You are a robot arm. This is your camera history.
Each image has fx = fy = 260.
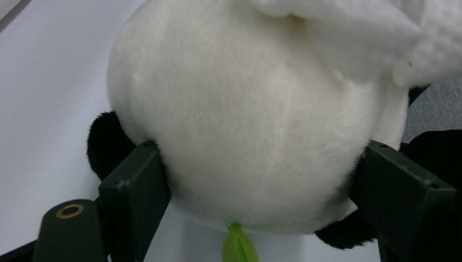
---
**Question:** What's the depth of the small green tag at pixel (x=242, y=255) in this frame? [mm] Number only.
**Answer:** 80

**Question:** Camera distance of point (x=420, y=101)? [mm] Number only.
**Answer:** 1146

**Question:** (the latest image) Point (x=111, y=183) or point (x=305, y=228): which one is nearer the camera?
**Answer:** point (x=111, y=183)

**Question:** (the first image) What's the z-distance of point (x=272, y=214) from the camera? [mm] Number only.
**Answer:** 80

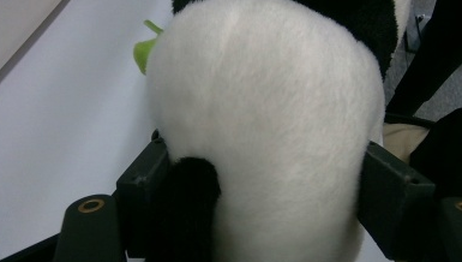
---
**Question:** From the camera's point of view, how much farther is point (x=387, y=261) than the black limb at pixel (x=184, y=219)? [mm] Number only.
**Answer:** 111

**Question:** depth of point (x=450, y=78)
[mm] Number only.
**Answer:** 1093

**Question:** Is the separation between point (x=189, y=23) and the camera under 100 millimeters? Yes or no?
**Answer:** Yes

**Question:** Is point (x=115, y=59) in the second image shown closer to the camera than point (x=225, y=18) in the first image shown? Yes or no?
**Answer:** No

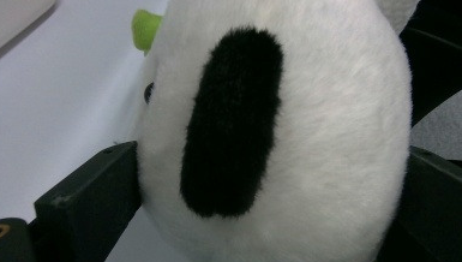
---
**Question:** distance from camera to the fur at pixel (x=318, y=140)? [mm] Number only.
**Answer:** 63

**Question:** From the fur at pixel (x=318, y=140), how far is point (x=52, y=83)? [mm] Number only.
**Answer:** 230

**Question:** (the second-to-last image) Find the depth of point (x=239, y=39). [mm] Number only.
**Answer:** 67

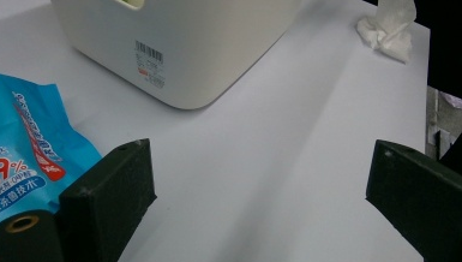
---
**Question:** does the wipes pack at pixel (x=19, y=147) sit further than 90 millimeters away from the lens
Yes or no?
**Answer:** Yes

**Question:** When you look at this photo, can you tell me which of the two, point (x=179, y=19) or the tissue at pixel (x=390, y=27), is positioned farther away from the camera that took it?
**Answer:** tissue at pixel (x=390, y=27)

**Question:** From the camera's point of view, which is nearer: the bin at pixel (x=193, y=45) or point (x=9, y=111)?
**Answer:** point (x=9, y=111)

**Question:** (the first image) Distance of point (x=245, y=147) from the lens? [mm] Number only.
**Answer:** 73

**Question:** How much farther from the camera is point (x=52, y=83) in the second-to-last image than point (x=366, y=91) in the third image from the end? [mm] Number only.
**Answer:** 143

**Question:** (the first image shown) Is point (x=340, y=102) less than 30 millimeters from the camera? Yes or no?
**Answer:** No

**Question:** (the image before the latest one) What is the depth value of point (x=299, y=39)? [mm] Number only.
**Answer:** 64

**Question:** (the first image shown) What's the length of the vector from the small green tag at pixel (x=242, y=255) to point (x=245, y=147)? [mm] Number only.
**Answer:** 35

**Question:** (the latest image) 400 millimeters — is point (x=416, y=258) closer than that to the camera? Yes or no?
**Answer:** Yes

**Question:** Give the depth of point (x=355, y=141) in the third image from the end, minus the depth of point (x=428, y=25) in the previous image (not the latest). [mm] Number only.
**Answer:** -233

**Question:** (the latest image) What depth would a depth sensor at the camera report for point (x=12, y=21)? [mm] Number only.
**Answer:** 274

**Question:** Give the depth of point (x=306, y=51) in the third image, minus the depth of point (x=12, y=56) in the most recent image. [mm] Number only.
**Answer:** -180

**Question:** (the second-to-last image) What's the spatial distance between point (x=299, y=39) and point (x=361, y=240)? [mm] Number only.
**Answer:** 54

